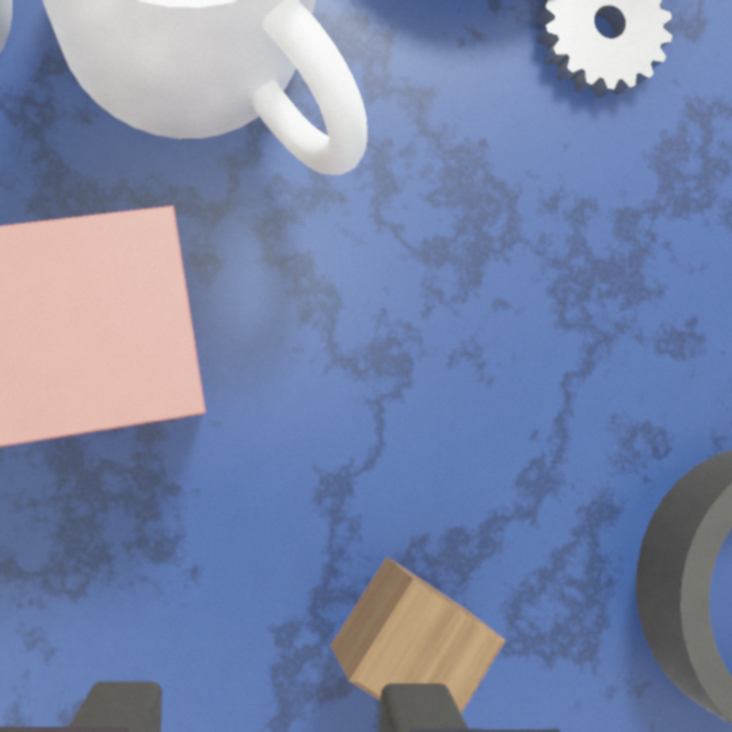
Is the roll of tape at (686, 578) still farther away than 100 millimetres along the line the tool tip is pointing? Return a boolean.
False

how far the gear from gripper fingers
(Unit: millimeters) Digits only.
231

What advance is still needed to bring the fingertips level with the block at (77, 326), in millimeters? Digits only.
41

